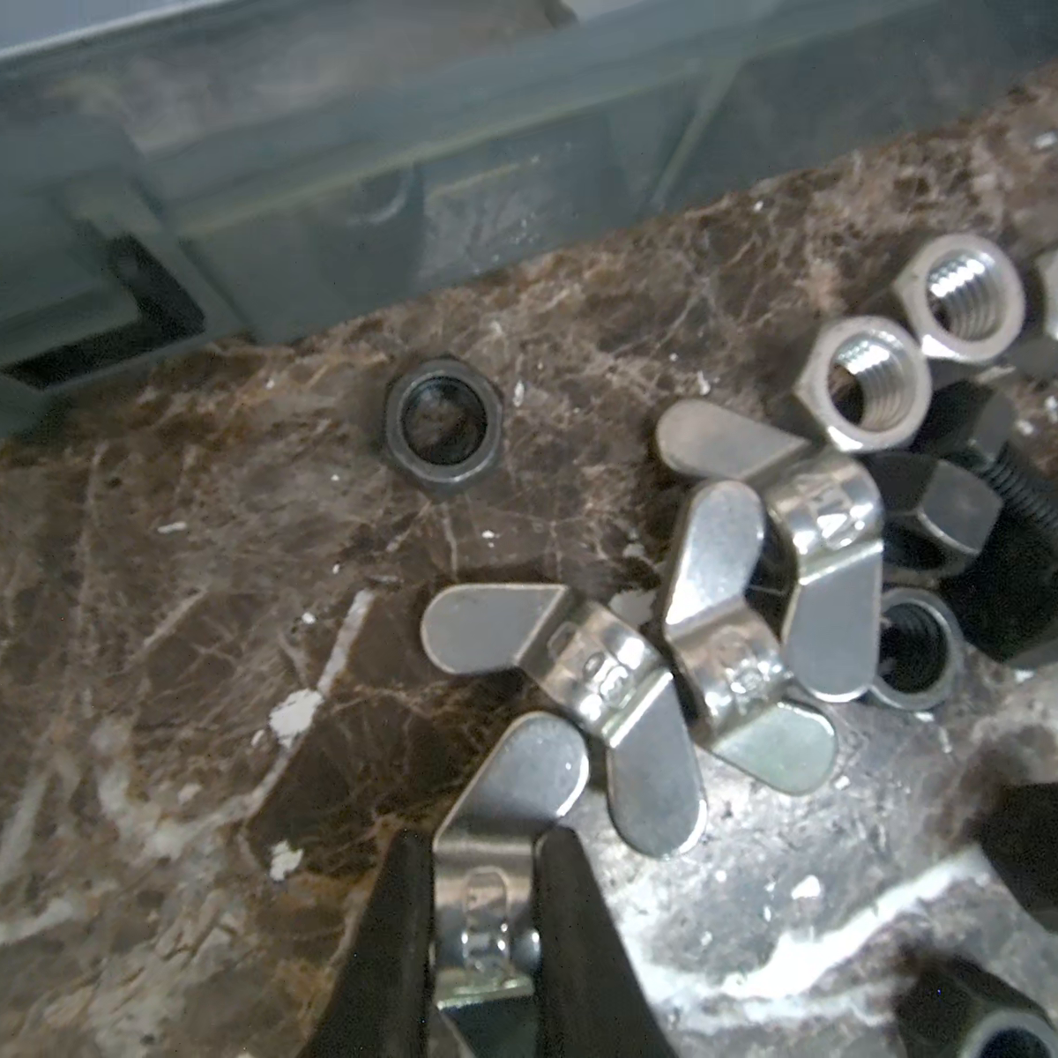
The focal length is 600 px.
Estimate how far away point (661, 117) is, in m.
0.081
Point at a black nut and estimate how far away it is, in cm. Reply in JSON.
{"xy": [966, 1016], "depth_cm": 10.0}
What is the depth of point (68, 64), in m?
0.109
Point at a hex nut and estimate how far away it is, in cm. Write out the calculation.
Position in the image: (867, 387)
Edge pixels: (838, 449), (894, 322)
Size in pixels = sqrt((894 - 838)^2 + (449 - 322)^2) = 139 px
Actual size ≈ 2.5 cm
Depth = focal length * actual size / size in pixels = 600 * 2.5 / 139 = 10.8 cm
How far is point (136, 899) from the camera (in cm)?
10.1
